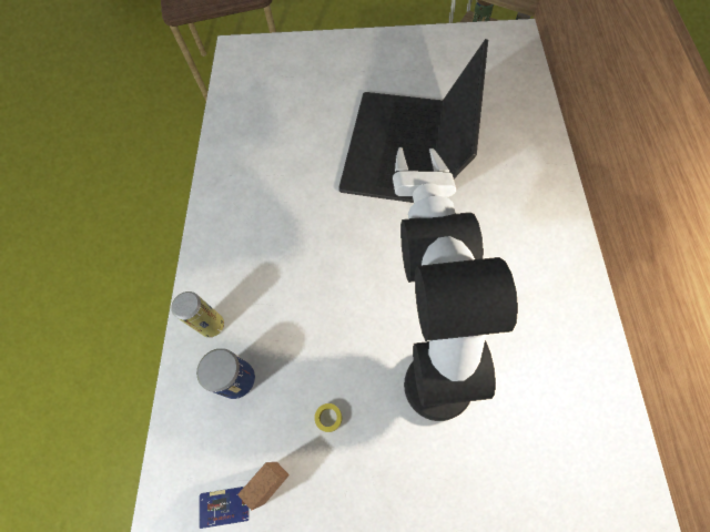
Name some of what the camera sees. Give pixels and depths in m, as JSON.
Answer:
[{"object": "box", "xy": [263, 484], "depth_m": 0.661}, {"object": "can", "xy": [198, 314], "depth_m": 0.741}, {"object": "laptop", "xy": [414, 133], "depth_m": 1.025}]

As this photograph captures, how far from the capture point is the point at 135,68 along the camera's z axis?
2190 mm

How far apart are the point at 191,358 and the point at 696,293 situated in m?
0.88

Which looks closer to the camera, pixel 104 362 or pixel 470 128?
pixel 470 128

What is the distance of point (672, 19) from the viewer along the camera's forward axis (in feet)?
2.19

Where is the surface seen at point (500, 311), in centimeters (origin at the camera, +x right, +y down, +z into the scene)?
(16.6, 5.2, 47.6)

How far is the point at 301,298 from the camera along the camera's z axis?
34.51 inches

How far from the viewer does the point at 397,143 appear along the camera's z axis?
101.5cm

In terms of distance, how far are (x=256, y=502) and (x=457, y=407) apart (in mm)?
367

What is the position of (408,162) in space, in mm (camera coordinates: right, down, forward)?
(128, -246, 991)

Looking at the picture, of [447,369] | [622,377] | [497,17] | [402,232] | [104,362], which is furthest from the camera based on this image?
[497,17]

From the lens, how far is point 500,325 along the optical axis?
0.48m

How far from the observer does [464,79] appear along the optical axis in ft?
3.11

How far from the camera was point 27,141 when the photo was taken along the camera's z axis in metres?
2.02

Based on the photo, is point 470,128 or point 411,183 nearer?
point 411,183

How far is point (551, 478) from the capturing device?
72.0 centimetres

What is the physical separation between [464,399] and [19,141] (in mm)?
2411

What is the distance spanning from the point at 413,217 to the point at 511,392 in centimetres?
39.9
